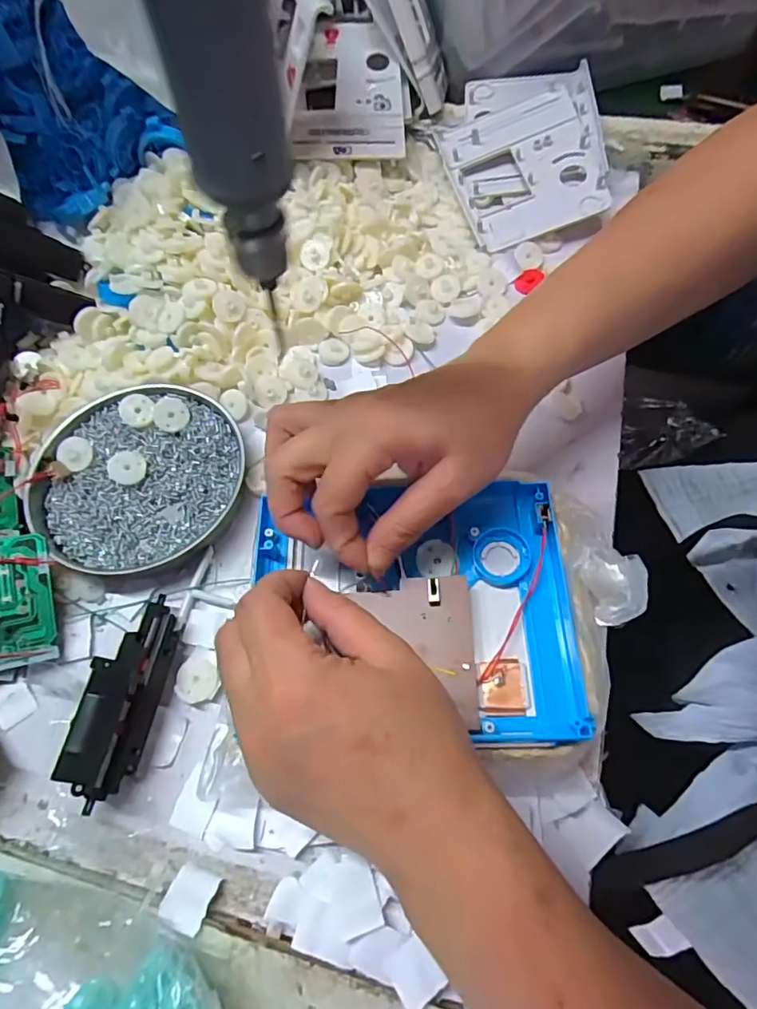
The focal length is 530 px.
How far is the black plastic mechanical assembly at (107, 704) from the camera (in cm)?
27.7
